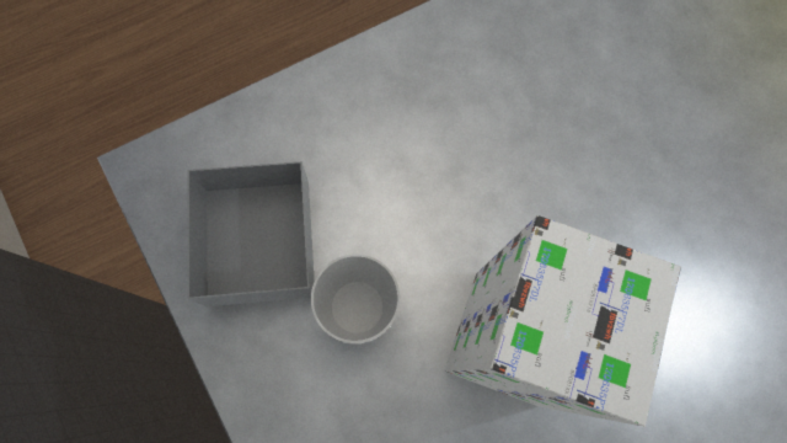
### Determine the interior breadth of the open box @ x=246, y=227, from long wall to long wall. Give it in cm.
11.9cm.

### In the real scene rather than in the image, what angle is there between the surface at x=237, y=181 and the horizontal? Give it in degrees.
90°.

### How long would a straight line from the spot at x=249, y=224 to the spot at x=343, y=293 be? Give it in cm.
13.9cm.

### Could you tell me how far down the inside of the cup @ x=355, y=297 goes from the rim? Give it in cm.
8.1cm.

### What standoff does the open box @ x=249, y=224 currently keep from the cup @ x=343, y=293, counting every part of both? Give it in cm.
0.5cm.

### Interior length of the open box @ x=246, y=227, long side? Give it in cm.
13.6cm.

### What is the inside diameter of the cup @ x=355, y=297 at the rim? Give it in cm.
8.4cm.

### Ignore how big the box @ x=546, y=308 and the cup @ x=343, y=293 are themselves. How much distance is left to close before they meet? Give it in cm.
7.2cm.

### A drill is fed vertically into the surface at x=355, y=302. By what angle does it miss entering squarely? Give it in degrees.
0°.

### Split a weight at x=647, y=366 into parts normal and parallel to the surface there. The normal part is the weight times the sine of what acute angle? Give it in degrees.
90°.

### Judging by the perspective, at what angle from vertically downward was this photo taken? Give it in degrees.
15°.

